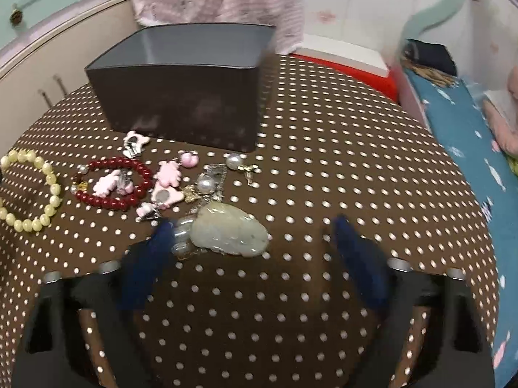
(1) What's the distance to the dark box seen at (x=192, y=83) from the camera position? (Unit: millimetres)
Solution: About 129 millimetres.
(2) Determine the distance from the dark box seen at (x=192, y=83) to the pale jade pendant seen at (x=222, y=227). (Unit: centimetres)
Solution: About 8.7 centimetres apart.
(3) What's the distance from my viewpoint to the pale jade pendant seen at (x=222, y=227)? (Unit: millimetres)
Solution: Approximately 121 millimetres.
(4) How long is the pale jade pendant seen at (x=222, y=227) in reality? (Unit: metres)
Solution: Approximately 0.042 metres.
